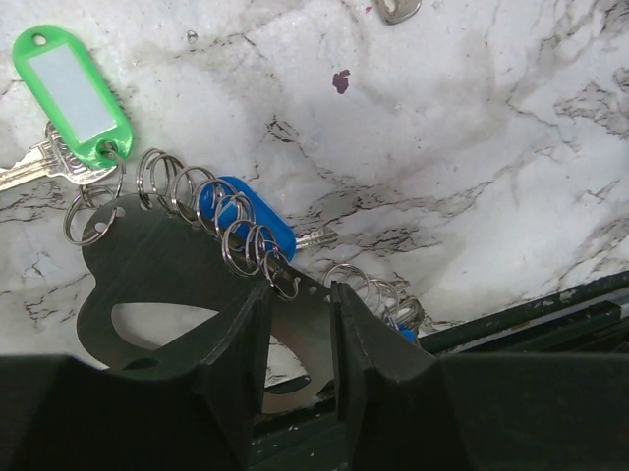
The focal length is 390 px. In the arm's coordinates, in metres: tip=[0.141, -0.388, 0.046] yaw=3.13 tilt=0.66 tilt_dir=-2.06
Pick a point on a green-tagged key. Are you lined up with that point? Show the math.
Green-tagged key: pixel (69, 88)
Spot straight below the gripper: (287, 271)
Gap right in the picture ≈ -0.073 m
Gap up in the picture ≈ 0.073 m
Picture right, in the arm's axes = (cos(yaw), sin(yaw)) = (cos(3.13), sin(3.13)) = (-1.000, 0.012)
Picture up, in the arm's axes = (-sin(yaw), cos(yaw)) = (-0.012, -1.000)
Move = gap right · picture right + gap up · picture up = -0.073 · (-1.000, 0.012) + 0.073 · (-0.012, -1.000) = (0.072, -0.074) m
New position = tip + move = (0.141, -0.388) + (0.072, -0.074) = (0.213, -0.462) m
Distance to move = √(0.072² + (-0.074)²) = 0.103 m
Lined up (within 0.02 m)? 0.103 ≥ 0.02, so no
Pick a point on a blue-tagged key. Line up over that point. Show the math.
Blue-tagged key: pixel (266, 216)
Spot straight below the gripper: (287, 271)
Gap right in the picture ≈ -0.006 m
Gap up in the picture ≈ 0.023 m
Picture right, in the arm's axes = (cos(yaw), sin(yaw)) = (cos(3.13), sin(3.13)) = (-1.000, 0.012)
Picture up, in the arm's axes = (-sin(yaw), cos(yaw)) = (-0.012, -1.000)
Move = gap right · picture right + gap up · picture up = -0.006 · (-1.000, 0.012) + 0.023 · (-0.012, -1.000) = (0.006, -0.023) m
New position = tip + move = (0.141, -0.388) + (0.006, -0.023) = (0.147, -0.411) m
Distance to move = √(0.006² + (-0.023)²) = 0.024 m
Lined up before moving (within 0.02 m)? 0.024 ≥ 0.02, so no
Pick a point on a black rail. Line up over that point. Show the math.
Black rail: pixel (530, 314)
Spot straight below the gripper: (287, 271)
Gap right in the picture ≈ 0.162 m
Gap up in the picture ≈ -0.056 m
Picture right, in the arm's axes = (cos(yaw), sin(yaw)) = (cos(3.13), sin(3.13)) = (-1.000, 0.012)
Picture up, in the arm's axes = (-sin(yaw), cos(yaw)) = (-0.012, -1.000)
Move = gap right · picture right + gap up · picture up = 0.162 · (-1.000, 0.012) + (-0.056) · (-0.012, -1.000) = (-0.161, 0.058) m
New position = tip + move = (0.141, -0.388) + (-0.161, 0.058) = (-0.020, -0.330) m
Distance to move = √((-0.161)² + 0.058²) = 0.171 m
Lined up before moving (within 0.02 m)? 0.171 ≥ 0.02, so no
